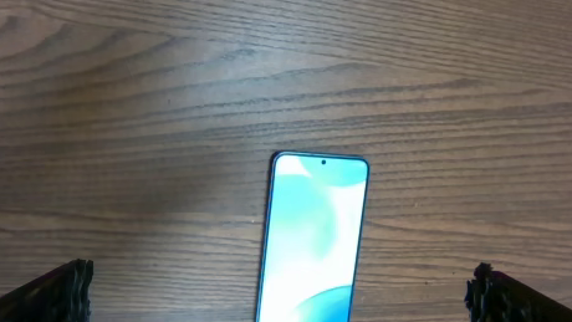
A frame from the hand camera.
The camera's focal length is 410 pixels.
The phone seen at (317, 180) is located 204mm from the end effector's fingertips.
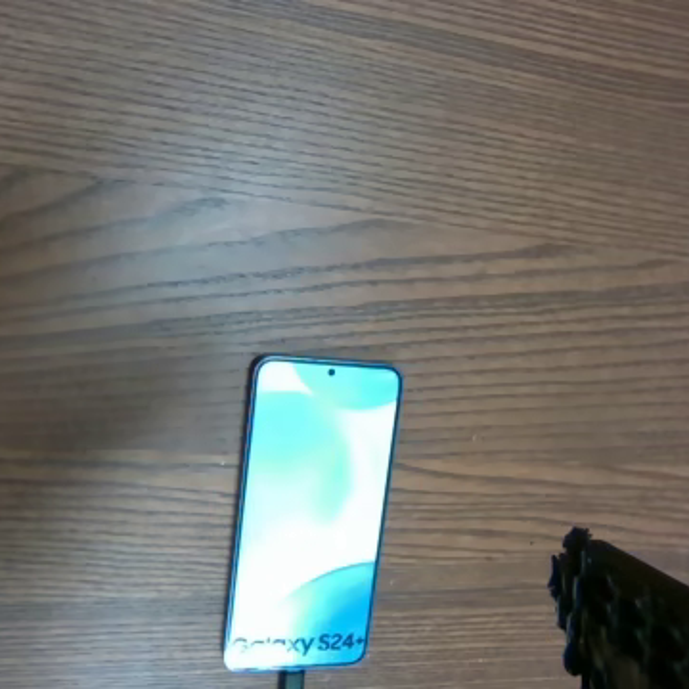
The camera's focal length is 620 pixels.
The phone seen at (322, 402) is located 204mm from the end effector's fingertips.
